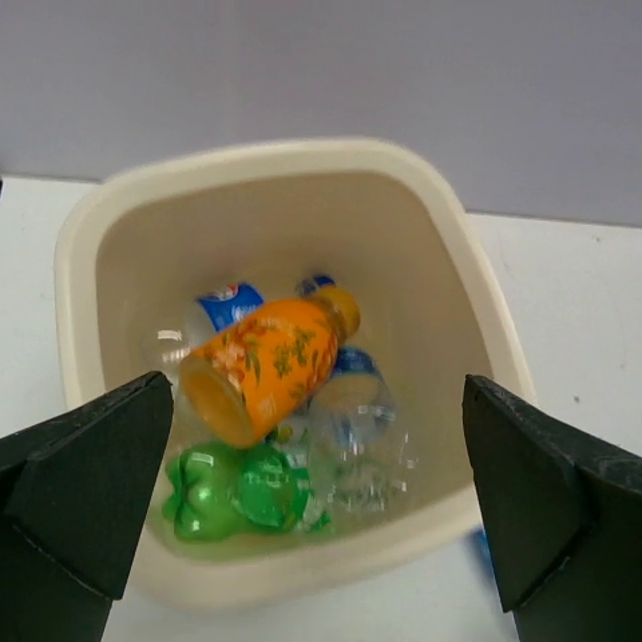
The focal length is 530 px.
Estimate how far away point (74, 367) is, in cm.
21.6
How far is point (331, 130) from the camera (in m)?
0.47
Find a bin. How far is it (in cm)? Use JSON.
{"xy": [357, 210], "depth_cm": 30.3}
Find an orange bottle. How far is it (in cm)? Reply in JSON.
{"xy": [261, 367], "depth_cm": 28.6}
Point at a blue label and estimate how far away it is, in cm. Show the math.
Position in the image: (229, 304)
Endpoints: (208, 315), (253, 289)
Apparent size = sqrt((253 - 208)^2 + (315 - 289)^2) = 52 px
True size: about 3.6 cm
Distance = focal length * true size / apparent size = 530 * 3.6 / 52 = 36.7 cm
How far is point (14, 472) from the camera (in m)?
0.08
